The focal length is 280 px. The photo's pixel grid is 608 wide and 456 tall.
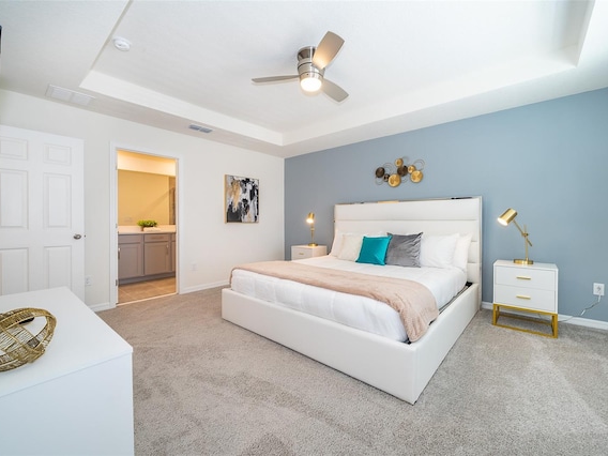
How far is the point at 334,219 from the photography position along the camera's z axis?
4865 millimetres

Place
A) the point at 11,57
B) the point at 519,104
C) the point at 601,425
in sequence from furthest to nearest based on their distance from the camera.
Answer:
the point at 519,104
the point at 11,57
the point at 601,425

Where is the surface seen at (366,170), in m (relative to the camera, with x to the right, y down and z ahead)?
(1.01, -0.92, 4.44)

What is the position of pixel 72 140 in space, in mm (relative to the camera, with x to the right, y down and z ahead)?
(-2535, -961, 3234)

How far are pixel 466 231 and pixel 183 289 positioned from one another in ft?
13.1

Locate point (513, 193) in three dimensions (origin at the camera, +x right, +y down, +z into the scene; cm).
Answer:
(242, -40, 312)

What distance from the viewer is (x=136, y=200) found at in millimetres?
5817

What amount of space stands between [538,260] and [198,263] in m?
4.49

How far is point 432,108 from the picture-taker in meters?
3.12

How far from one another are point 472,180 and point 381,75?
1.72m

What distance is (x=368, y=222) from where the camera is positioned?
14.0 ft

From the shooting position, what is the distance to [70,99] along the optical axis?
3.13 m

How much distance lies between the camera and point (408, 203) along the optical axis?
3878 millimetres

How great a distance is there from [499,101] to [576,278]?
79.7 inches

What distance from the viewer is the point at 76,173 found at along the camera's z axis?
3273 mm

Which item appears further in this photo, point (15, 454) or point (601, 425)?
point (601, 425)

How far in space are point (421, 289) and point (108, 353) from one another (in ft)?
6.18

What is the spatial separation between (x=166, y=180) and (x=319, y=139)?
3677mm

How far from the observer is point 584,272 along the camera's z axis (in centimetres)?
272

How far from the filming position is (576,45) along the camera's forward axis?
7.41 ft

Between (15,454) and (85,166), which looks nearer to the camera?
(15,454)

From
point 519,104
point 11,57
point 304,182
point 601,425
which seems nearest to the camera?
point 601,425

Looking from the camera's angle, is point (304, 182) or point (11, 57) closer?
point (11, 57)
